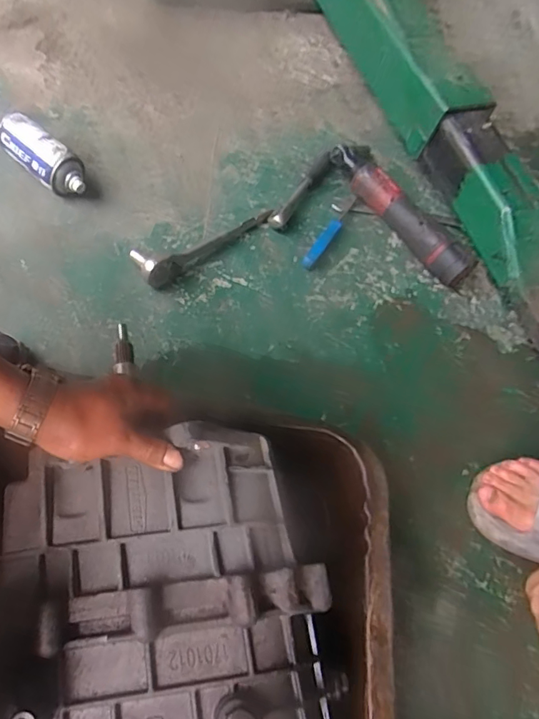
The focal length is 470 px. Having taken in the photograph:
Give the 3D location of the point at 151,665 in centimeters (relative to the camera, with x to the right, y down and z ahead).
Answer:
(-8.2, 21.2, 29.6)

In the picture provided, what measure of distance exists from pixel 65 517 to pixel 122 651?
10.4cm

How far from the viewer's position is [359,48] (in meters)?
0.96

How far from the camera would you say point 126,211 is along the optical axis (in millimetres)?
734

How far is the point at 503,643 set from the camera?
0.52 meters

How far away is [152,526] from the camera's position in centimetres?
33.9

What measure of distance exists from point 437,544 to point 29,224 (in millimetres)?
703

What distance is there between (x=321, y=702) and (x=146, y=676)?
0.14 meters

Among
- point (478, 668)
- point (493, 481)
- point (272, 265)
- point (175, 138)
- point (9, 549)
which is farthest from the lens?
point (175, 138)

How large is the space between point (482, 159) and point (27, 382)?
68.2cm

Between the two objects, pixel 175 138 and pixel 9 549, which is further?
pixel 175 138

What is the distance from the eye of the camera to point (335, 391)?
0.63 meters

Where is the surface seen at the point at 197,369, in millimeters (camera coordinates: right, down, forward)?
(-101, 16, 622)

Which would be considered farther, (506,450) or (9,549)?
(506,450)

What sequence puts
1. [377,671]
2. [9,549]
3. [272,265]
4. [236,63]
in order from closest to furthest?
[9,549], [377,671], [272,265], [236,63]

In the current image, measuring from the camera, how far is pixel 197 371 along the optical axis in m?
0.62

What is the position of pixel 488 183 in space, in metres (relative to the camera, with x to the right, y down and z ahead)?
(0.283, -0.230, 0.725)

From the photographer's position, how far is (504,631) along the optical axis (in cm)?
52.4

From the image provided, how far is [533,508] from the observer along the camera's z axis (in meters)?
0.56

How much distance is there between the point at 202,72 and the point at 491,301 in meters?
0.64

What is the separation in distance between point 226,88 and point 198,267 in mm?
415

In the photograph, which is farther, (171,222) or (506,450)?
(171,222)

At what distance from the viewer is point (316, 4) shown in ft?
3.39
